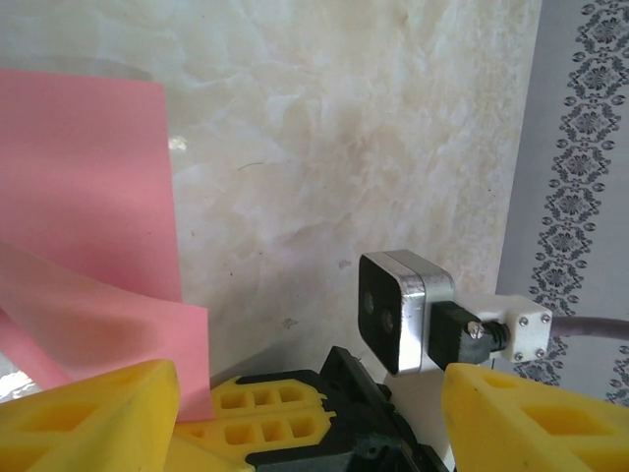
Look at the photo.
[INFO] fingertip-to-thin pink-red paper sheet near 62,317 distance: 3.0 inches
